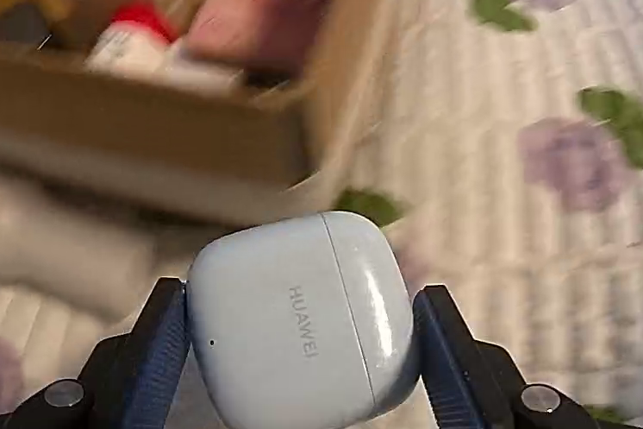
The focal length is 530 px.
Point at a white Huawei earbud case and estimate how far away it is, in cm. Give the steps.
Pixel: (303, 322)
Edges: (193, 352), (412, 303)
Apparent span = √((412 - 193)² + (352 - 303)²) = 224 px
Real span ≈ 4.6 cm
Depth = focal length × real span / apparent span = 530 × 4.6 / 224 = 10.9 cm
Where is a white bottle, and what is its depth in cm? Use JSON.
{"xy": [37, 240], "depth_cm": 18.2}
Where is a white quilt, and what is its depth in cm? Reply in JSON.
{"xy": [604, 58], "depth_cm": 21.5}
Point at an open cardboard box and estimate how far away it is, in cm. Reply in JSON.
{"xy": [130, 128], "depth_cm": 13.8}
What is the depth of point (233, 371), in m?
0.099
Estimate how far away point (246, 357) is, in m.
0.099
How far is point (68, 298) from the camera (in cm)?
18.7
